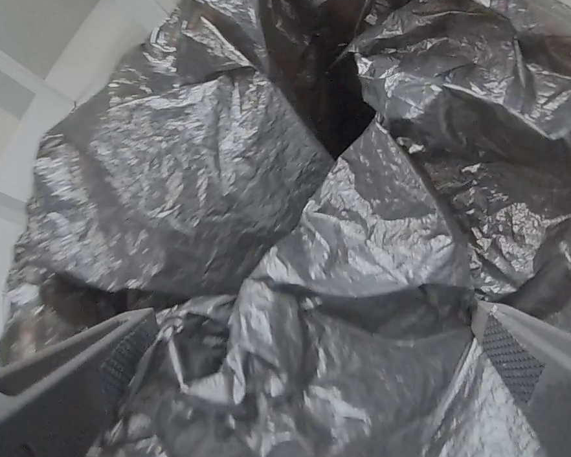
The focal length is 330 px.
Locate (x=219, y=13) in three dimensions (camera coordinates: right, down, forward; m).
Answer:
(-0.026, -0.077, 0.105)

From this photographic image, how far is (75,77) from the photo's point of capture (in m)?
0.728

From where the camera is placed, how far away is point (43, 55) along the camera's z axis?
79.3cm

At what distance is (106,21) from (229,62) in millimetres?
978

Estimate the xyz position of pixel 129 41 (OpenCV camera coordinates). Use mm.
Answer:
(-378, -421, 667)

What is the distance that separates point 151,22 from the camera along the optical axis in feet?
0.977

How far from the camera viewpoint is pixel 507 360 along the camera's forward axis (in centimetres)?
7.6

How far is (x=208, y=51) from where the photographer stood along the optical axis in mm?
107

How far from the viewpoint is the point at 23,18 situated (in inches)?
27.33

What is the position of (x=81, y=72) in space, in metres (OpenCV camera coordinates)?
(-0.531, -0.368, 0.719)

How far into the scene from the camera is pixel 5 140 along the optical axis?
81.4cm

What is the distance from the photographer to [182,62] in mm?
112

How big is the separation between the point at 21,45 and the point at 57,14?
0.506 ft

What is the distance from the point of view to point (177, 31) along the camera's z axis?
0.114 metres
